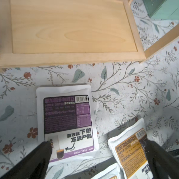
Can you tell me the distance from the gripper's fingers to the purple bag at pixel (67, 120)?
9.0 centimetres
